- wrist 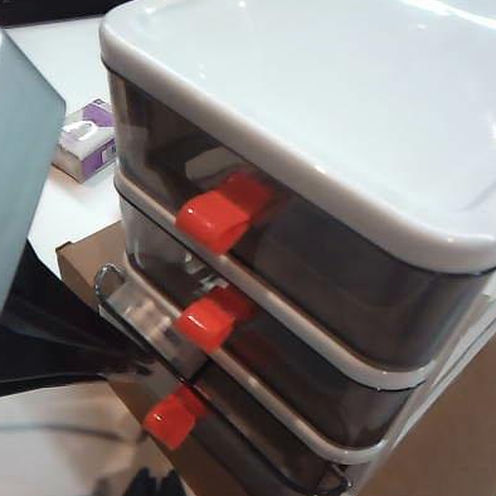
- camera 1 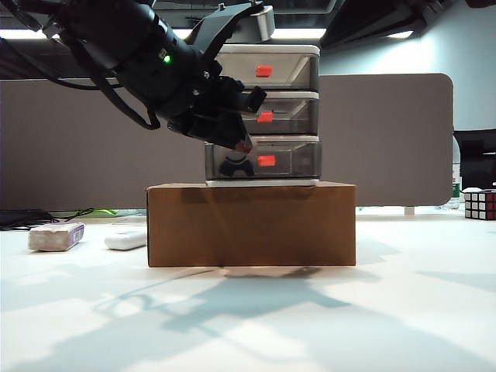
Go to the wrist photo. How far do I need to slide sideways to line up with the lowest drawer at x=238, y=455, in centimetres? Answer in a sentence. To line the gripper up with the lowest drawer at x=238, y=455, it needs to move 1.7 centimetres right.
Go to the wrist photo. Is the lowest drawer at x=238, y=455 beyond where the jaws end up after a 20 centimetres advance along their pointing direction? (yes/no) No
